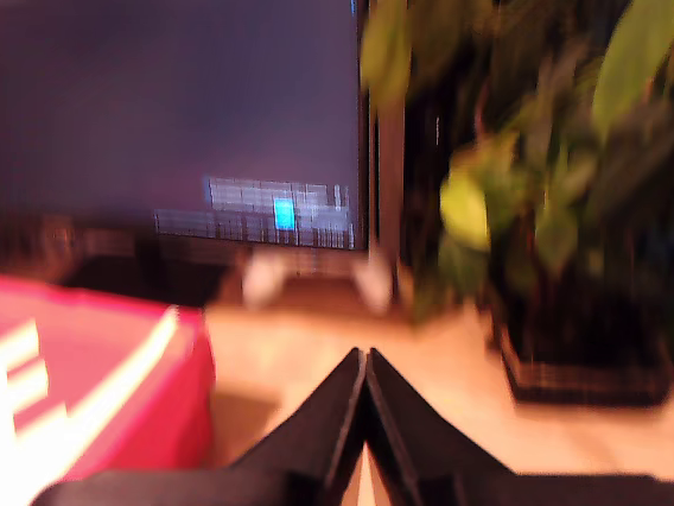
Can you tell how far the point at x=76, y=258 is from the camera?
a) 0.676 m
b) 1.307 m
a
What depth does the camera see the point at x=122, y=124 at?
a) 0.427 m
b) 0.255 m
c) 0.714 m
a
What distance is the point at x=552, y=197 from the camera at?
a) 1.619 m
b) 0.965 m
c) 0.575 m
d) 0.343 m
d
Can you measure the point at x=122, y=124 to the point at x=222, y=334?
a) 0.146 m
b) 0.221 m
b
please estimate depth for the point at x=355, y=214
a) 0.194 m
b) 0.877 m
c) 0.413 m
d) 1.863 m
c
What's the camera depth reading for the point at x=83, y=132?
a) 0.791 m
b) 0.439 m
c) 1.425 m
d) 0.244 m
b
